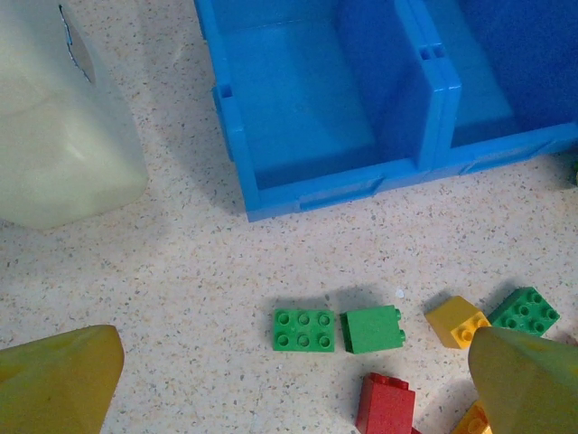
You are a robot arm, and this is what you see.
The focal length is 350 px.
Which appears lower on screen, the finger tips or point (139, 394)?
Point (139, 394).
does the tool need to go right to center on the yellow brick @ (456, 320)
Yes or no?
Yes.
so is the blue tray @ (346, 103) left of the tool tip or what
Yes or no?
No.
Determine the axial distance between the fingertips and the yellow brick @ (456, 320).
0.145 m.
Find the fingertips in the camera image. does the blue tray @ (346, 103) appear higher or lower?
Higher.
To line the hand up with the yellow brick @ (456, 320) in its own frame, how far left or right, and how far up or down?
Right: 0.129 m; down: 0.127 m.
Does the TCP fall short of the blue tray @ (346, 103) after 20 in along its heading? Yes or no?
No.
